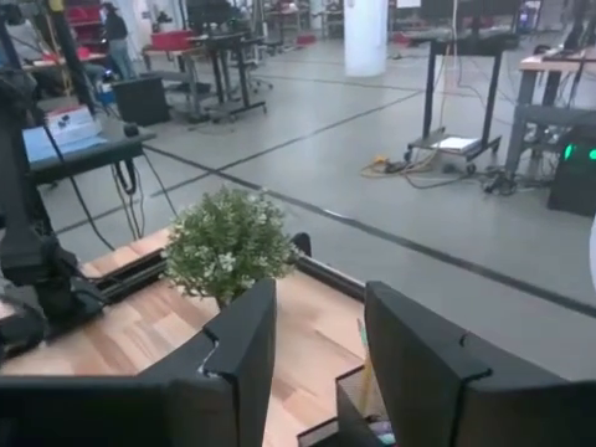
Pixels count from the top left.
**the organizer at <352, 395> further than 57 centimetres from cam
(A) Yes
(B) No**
B

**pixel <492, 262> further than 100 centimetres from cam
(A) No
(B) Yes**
B

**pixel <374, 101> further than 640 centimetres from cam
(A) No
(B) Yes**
A

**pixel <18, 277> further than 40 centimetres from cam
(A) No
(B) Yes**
B

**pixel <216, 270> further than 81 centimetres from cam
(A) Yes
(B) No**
B

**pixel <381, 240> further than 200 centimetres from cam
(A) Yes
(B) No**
A

